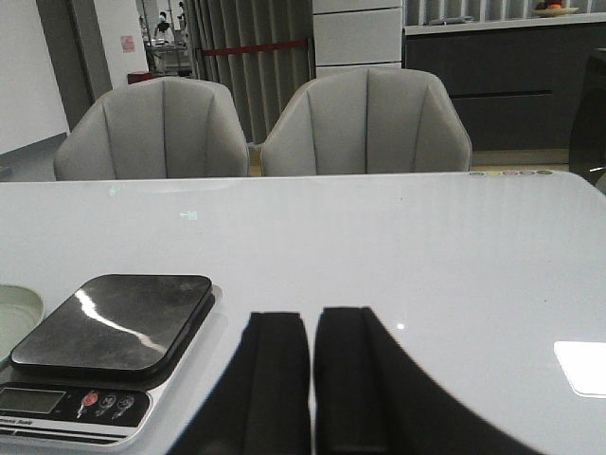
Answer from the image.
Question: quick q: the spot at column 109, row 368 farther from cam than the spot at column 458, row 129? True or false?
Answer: False

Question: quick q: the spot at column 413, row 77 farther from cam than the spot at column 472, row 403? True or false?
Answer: True

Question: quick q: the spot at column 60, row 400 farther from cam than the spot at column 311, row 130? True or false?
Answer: False

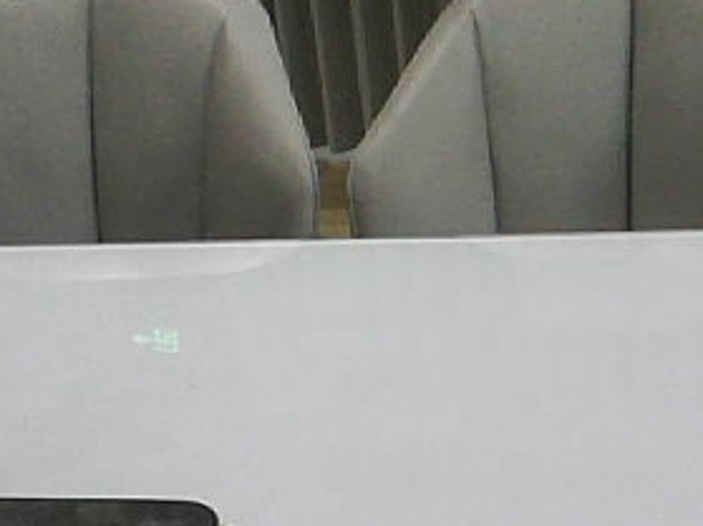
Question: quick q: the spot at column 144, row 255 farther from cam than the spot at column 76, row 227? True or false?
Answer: False

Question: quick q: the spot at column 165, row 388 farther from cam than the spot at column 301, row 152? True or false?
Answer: False

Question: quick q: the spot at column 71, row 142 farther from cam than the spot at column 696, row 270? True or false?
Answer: True

